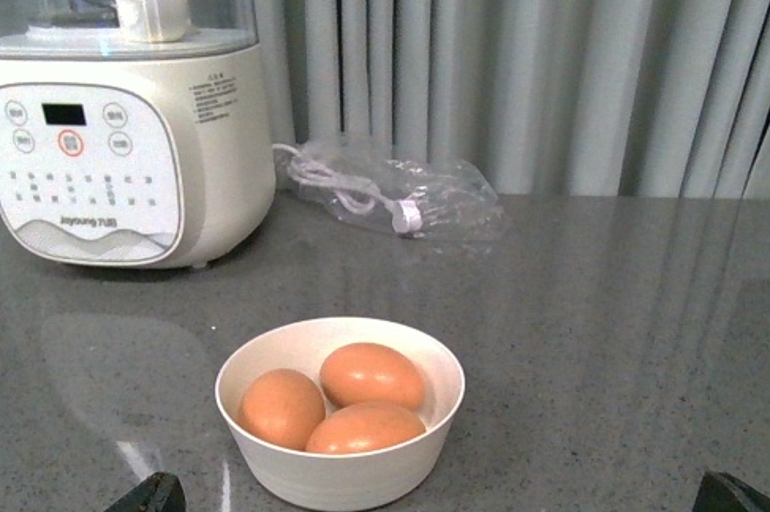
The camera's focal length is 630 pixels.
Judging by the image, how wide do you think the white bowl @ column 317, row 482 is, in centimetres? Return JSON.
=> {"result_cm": 10.9}
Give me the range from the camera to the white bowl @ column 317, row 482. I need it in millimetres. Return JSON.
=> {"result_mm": 267}
